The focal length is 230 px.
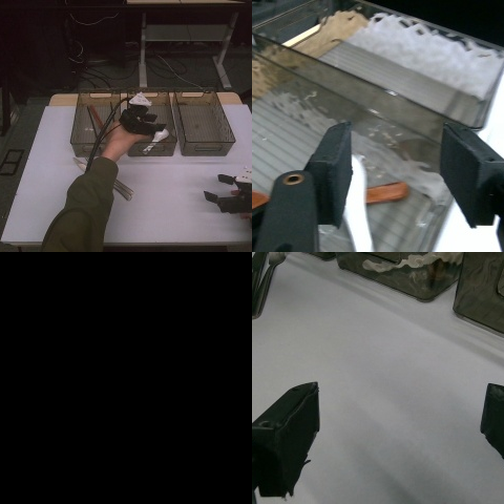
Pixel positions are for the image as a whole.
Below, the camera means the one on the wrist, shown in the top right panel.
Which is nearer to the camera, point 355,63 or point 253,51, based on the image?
point 253,51

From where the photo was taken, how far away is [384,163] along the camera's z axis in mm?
224

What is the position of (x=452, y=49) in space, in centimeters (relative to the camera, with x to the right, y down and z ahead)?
(9.9, -10.1, 30.0)

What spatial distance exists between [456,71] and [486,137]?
101 millimetres

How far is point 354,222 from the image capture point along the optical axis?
0.191 metres

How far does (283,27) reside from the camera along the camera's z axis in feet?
0.937

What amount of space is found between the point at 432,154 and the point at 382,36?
0.226 meters

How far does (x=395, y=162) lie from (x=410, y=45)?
189 mm

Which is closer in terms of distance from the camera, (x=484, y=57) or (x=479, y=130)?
(x=479, y=130)

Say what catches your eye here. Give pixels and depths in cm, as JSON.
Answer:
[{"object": "white spoon", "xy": [358, 213], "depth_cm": 19.6}]

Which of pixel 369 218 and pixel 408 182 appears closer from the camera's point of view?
pixel 369 218

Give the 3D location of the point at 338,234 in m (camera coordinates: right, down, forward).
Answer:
(-0.033, 0.091, 0.191)

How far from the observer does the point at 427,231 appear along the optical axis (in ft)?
0.654

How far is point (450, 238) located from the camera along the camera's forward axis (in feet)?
0.646

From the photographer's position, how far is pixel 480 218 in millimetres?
75

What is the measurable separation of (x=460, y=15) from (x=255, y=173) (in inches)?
24.13

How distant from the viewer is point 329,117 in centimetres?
22.4

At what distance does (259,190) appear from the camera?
8.17 inches
